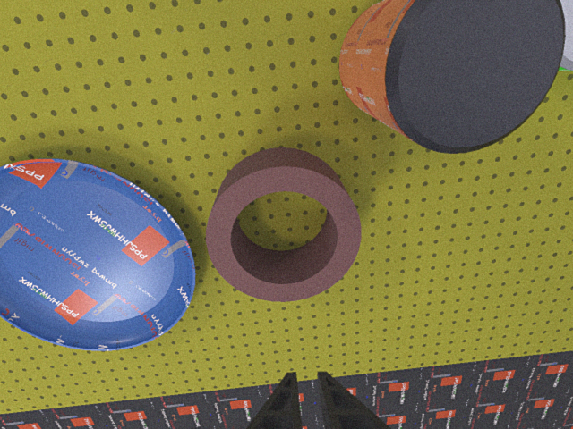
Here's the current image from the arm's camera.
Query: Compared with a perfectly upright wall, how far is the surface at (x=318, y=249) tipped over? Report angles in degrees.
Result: 0
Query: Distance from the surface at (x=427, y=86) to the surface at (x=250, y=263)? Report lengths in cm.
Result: 17.6
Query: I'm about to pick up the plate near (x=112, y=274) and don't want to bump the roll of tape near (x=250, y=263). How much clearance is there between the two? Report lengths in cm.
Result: 2.3
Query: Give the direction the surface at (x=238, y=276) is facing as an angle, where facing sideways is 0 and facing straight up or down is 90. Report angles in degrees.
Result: 90
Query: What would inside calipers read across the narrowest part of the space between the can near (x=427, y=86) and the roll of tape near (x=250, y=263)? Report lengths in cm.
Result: 4.6
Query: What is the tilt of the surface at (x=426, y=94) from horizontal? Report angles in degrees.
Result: 0
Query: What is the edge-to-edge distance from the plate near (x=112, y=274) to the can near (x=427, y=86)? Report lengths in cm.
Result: 15.7
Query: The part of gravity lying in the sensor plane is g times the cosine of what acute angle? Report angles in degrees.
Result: 64
